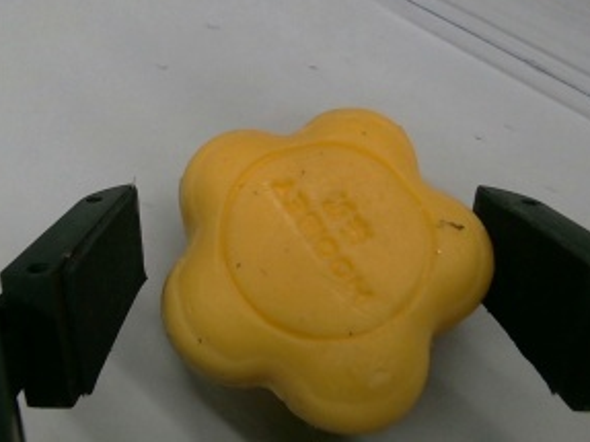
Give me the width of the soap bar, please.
About 5.8 centimetres.
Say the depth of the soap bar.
About 7.8 centimetres.
